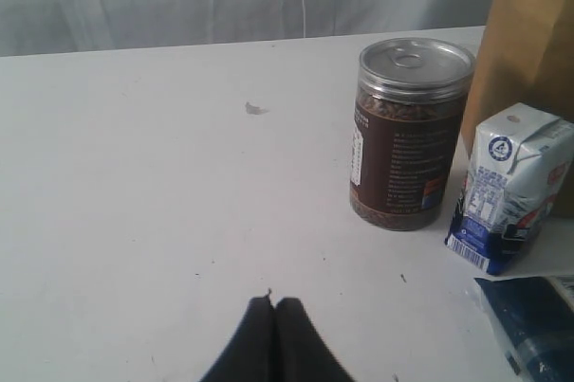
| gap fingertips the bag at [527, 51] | 274 mm |
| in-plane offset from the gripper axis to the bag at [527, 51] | Right: 162 mm, up: 59 mm |
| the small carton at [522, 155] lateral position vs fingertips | Right: 137 mm |
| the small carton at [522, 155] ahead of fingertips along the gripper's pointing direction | 151 mm |
